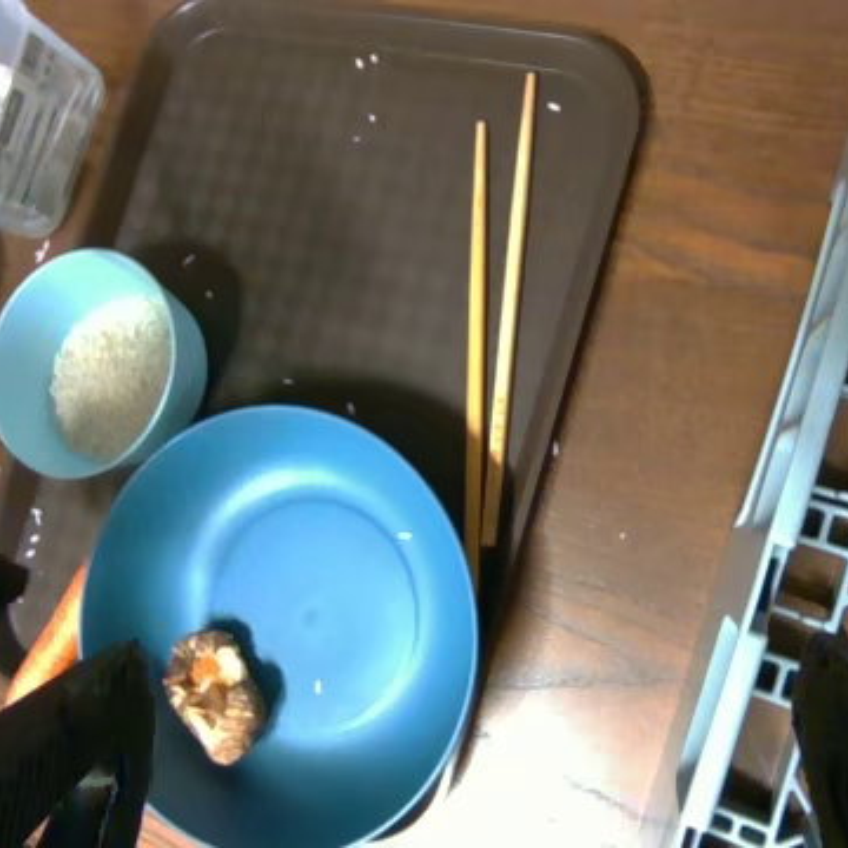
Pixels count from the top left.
The lateral offset of the light-blue cup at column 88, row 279 from the gripper fingertips is 22.0 cm left.
The gripper's remaining advance to be level with the light-blue cup is 34.2 cm.
For alignment with the brown food scrap, the direction of travel is left.
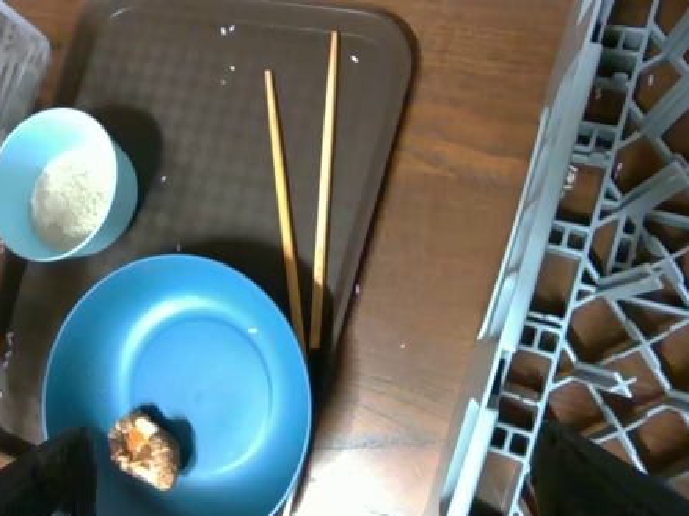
The lateral offset of the brown food scrap at column 143, row 446 from the gripper fingertips is 12.8 cm left.
The gripper's remaining advance to be level with the light-blue cup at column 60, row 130 is 35.0 cm.
For alignment with the light-blue cup, the direction of travel is left.
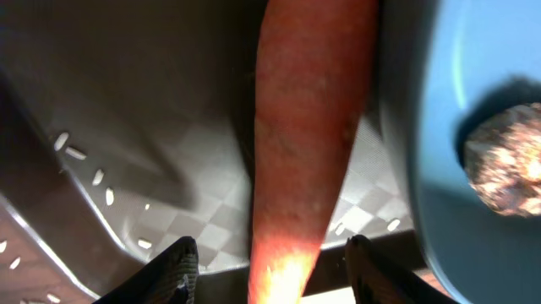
The lateral offset of the carrot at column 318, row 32 from the gripper fingertips is 1.1 cm right.
